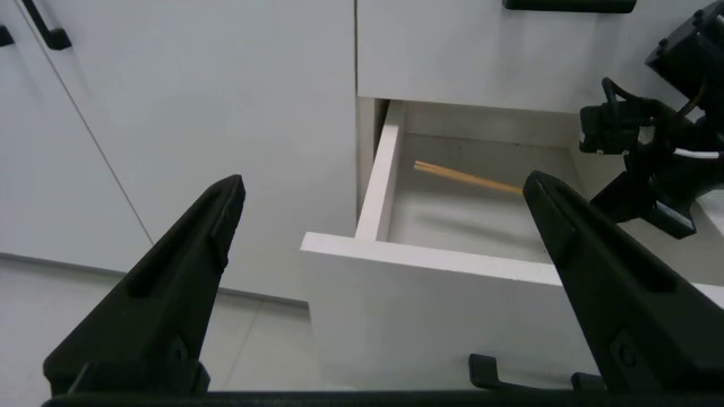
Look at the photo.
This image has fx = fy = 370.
Is point (x=97, y=153) out past 100 cm from the camera? Reply YES or NO. -> NO.
From the camera, how far is point (x=135, y=228)? Use centimetres. Just the number. -> 61.9
What distance separates point (x=135, y=228) from point (x=421, y=37)? Use centimetres. Just the number. -> 54.5
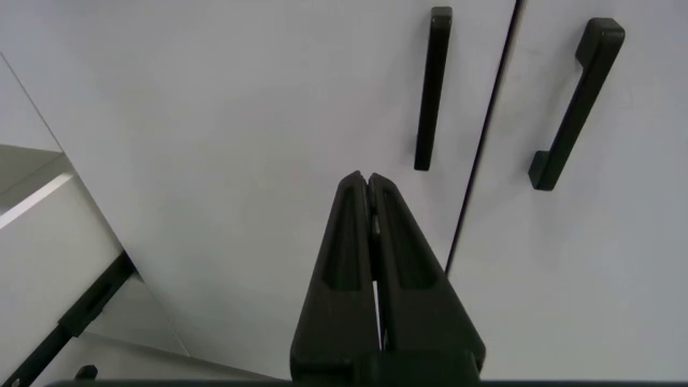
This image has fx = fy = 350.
Is point (x=303, y=191) out past 20 cm from the camera? Reply YES or NO. -> YES.
From the camera, how far is point (x=271, y=157)? Use centimetres. Just the number. -> 29.7
What distance separates point (x=596, y=154) from point (x=128, y=214)? Use centimetres. Just the number. -> 44.3
